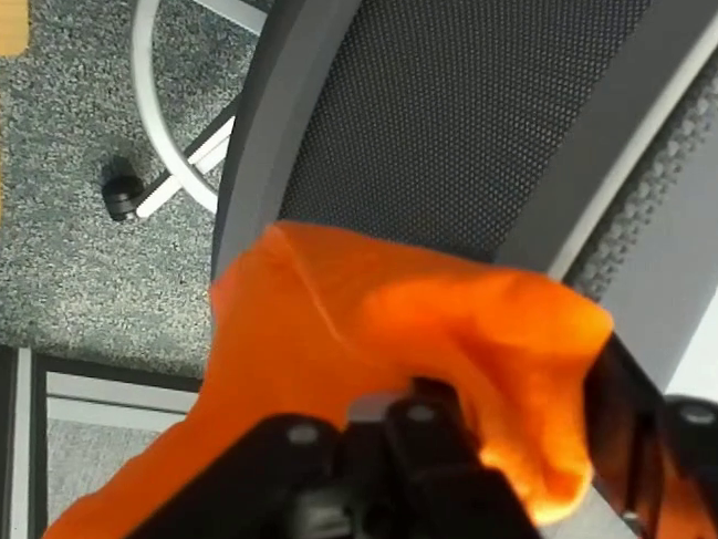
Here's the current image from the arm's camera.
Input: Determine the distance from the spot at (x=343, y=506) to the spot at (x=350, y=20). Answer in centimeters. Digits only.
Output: 32.6
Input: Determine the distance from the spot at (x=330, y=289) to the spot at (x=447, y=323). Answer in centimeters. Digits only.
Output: 2.8
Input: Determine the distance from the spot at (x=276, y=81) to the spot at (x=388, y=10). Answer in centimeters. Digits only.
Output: 7.3
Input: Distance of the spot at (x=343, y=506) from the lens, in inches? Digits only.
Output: 4.6
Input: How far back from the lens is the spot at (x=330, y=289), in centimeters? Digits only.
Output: 17.2
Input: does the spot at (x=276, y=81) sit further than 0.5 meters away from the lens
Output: No
